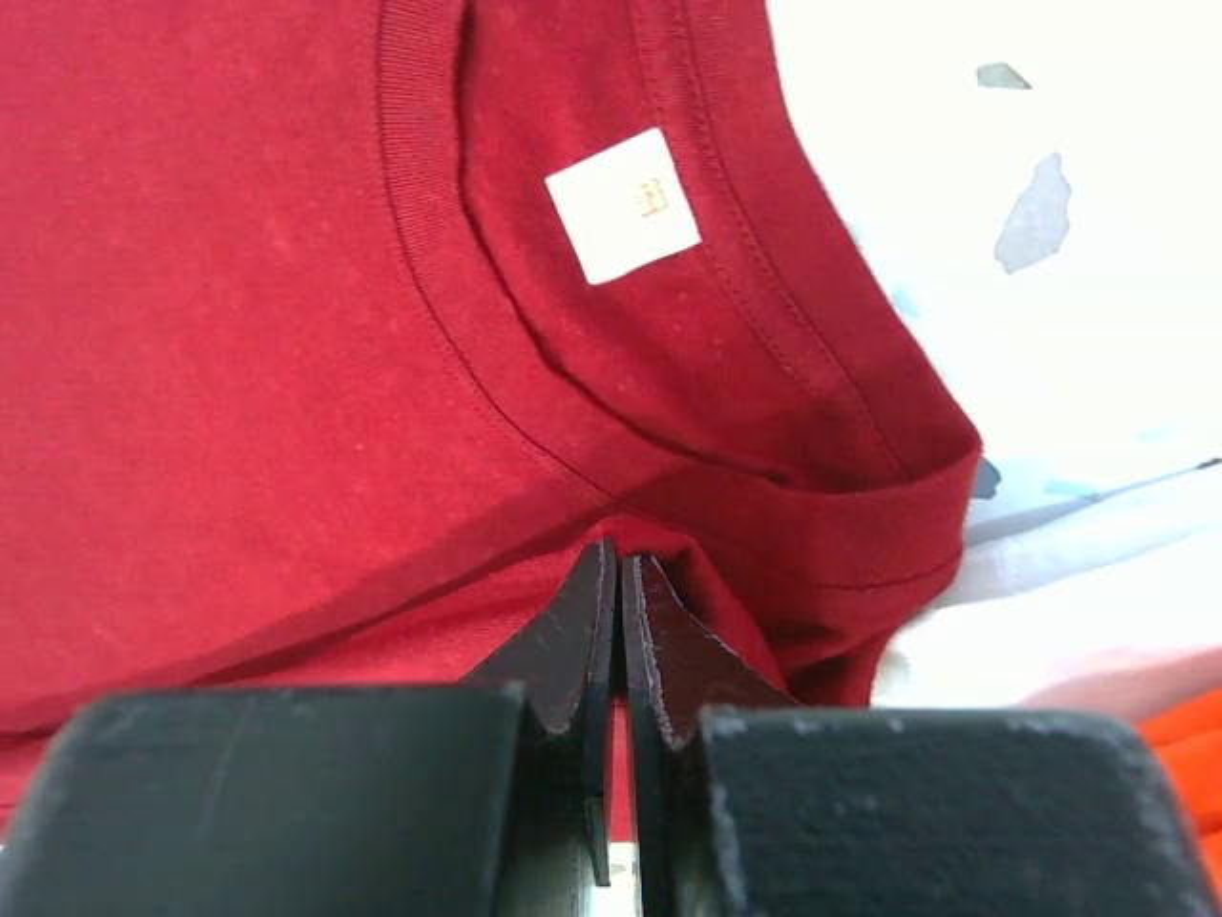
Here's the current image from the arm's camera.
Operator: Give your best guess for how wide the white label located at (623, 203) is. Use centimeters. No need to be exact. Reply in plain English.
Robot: A grasp on the white label located at (623, 203) requires a jaw opening of about 3 centimeters.
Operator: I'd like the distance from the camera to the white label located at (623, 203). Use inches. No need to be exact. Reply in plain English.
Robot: The white label located at (623, 203) is at a depth of 6 inches.
